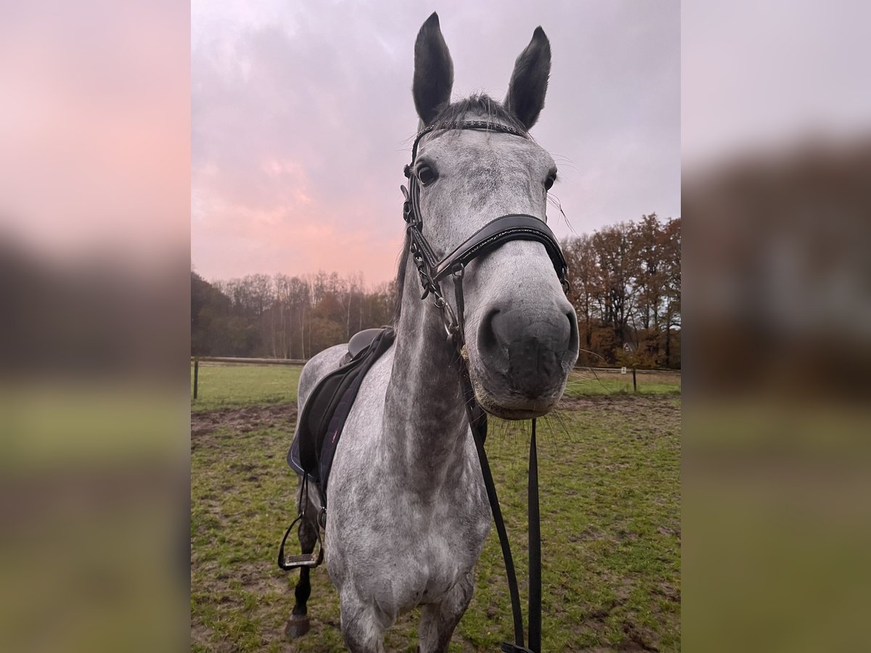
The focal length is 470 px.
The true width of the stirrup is 0.12 metres.
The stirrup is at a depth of 1.25 metres.
